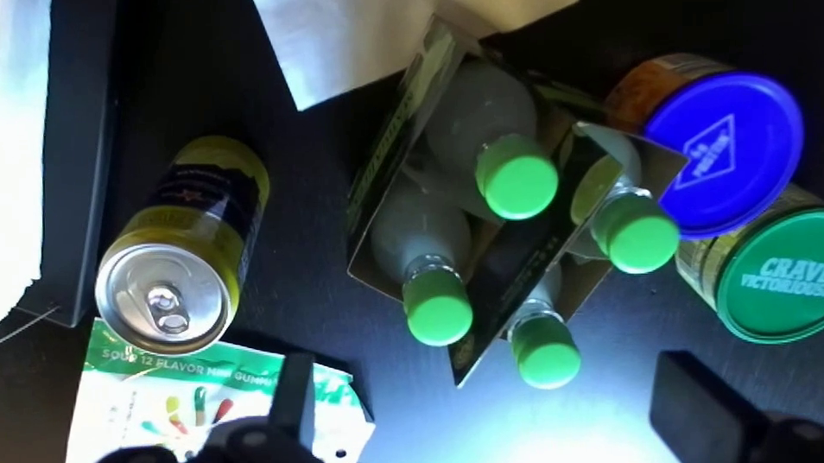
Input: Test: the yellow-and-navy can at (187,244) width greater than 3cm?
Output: yep
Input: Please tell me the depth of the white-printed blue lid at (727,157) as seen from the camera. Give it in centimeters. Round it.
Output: Maybe 32cm.
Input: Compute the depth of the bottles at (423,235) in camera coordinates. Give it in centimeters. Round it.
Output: 28cm.
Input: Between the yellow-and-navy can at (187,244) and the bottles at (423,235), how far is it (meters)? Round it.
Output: Best guess: 0.10m.
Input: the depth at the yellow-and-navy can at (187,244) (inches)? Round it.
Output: Depth: 10in.
